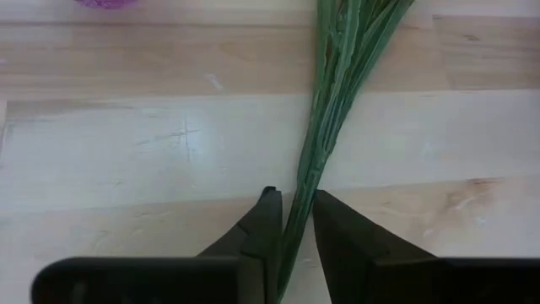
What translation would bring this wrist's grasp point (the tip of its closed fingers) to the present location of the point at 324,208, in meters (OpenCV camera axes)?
(0.007, -0.001, -0.020)

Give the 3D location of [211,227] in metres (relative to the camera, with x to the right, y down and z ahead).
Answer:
(-0.022, 0.027, 0.099)

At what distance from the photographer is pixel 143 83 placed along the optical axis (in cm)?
10.6

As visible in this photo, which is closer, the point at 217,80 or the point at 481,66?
the point at 217,80

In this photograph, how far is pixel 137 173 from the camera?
0.099 meters

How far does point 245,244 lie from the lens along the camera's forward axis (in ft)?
0.209

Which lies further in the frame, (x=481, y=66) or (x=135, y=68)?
(x=481, y=66)

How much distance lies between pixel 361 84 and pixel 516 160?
0.082 metres

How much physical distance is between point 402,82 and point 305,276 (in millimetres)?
89

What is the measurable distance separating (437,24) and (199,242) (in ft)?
0.472

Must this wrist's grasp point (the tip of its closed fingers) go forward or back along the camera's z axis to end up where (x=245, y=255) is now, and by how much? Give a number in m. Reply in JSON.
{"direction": "back", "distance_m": 0.051}

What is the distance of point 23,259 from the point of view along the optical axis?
3.49 inches

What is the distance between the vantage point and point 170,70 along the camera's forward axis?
0.356ft

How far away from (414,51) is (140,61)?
11.7 cm

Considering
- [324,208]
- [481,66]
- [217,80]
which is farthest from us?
[481,66]

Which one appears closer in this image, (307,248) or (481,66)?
(307,248)

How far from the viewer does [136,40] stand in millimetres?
109

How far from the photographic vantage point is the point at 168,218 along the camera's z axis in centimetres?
9.8

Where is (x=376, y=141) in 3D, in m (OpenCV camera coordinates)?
(0.043, -0.005, 0.110)

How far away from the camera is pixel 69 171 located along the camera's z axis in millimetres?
96

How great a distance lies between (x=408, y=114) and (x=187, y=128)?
9.1 cm

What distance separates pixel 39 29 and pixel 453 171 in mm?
177

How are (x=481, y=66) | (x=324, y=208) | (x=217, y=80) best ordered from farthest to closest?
(x=481, y=66), (x=217, y=80), (x=324, y=208)

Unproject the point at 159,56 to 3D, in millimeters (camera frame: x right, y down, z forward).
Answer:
(-45, -39, 109)

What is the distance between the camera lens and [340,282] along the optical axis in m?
0.076

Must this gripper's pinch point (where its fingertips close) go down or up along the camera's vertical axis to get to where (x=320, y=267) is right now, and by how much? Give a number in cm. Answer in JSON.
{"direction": "down", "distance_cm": 2.3}

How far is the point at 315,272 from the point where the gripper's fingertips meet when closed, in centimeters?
2.7
